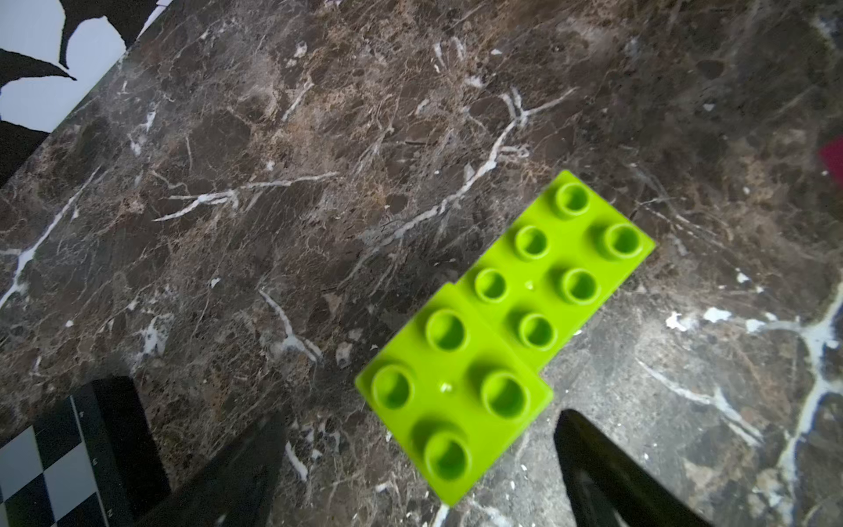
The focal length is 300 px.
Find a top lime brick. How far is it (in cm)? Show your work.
Position in the image: (455, 391)
Edges: (398, 441), (505, 343)
Apparent size = √((505 − 398)² + (441 − 343)²) = 145 px
Actual size ≈ 2.9 cm
Depth = focal length × actual size ÷ apparent size = 300 × 2.9 ÷ 145 = 6.0 cm
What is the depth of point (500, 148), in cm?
22.7
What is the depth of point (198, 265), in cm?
24.3
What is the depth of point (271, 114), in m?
0.264
